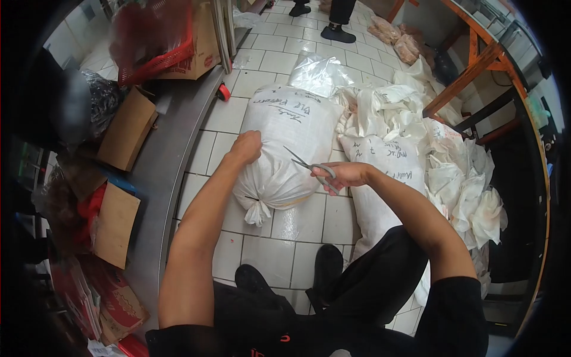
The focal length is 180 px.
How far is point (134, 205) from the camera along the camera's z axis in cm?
38.8

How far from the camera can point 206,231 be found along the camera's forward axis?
0.872 ft

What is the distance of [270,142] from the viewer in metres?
0.57

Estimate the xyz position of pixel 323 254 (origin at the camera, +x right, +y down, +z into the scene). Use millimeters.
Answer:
(133, 314, 669)

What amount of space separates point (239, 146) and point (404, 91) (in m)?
0.85

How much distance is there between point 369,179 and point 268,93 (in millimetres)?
505

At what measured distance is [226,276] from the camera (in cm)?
62.4

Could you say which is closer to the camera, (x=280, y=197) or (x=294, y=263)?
(x=280, y=197)

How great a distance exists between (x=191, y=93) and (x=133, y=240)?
0.62 m

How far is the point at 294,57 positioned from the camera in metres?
0.94

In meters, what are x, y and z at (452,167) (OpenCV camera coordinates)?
(0.794, -0.034, 0.632)

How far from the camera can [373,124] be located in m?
0.68

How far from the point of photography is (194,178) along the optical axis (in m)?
0.70

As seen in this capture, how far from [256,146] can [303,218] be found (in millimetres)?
389

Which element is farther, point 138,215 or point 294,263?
point 294,263

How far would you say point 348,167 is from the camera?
0.40m

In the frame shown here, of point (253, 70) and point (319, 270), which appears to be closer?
point (319, 270)

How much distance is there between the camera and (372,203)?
0.61 m

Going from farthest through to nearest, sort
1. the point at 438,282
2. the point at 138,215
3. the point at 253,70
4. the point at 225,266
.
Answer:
the point at 253,70 → the point at 225,266 → the point at 138,215 → the point at 438,282

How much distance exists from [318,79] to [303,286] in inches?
39.32

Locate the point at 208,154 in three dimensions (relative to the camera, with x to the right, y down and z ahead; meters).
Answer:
(-0.353, -0.089, 0.739)

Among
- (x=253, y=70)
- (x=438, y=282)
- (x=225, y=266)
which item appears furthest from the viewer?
(x=253, y=70)

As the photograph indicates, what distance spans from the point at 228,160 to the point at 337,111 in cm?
54.1
